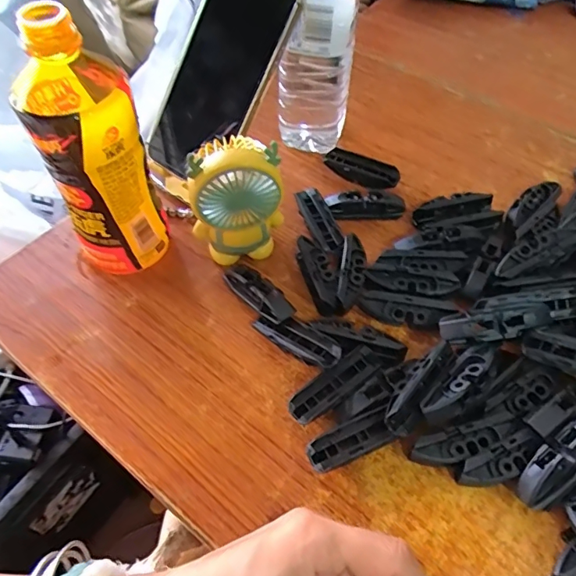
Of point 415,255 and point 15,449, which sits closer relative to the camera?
point 415,255

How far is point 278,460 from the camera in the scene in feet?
1.048

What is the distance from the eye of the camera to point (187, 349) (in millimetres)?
365

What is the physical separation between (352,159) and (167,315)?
0.747ft

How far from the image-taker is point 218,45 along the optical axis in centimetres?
38.7

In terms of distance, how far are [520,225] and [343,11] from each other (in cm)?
22.4

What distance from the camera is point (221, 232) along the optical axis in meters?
0.379

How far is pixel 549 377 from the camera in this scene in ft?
1.095

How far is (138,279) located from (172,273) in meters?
0.028

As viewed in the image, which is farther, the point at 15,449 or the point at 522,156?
the point at 15,449

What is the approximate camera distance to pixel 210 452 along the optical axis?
1.062ft

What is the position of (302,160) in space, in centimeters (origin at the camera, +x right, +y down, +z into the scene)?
(1.4, -12.7, 49.1)

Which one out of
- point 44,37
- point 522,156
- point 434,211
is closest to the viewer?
point 44,37

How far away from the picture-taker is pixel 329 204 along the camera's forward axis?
1.433ft

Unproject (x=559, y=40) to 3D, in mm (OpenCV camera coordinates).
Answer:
(334, -304, 605)

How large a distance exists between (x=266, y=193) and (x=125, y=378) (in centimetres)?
16.6

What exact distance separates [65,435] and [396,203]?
490mm

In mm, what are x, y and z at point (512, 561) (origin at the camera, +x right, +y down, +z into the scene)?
(130, 158, 285)

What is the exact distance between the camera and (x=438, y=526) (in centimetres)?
29.6

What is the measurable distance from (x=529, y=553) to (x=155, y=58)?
0.619 metres

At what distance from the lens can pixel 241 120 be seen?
0.391 meters

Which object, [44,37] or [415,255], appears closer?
[44,37]

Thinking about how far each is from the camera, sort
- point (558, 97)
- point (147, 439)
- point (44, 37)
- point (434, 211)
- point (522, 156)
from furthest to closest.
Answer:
point (558, 97) > point (522, 156) > point (434, 211) > point (147, 439) > point (44, 37)
